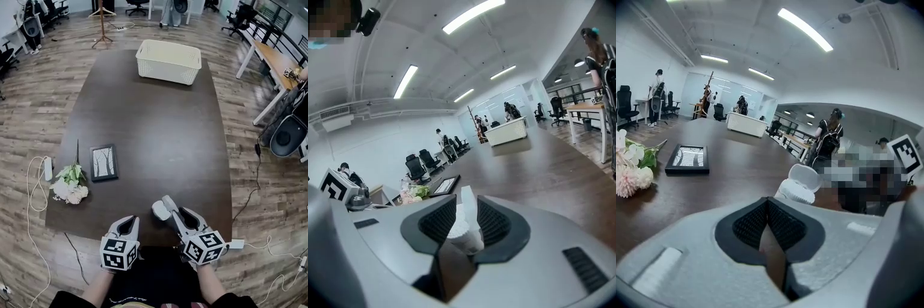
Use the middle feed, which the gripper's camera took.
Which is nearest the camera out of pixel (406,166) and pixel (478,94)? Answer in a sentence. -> Of pixel (406,166) and pixel (478,94), nearest the camera position is pixel (406,166).
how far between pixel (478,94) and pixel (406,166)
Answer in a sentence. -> The Euclidean distance from pixel (478,94) to pixel (406,166) measures 5.03 meters.
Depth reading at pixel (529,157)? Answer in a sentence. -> The depth of pixel (529,157) is 0.34 meters.
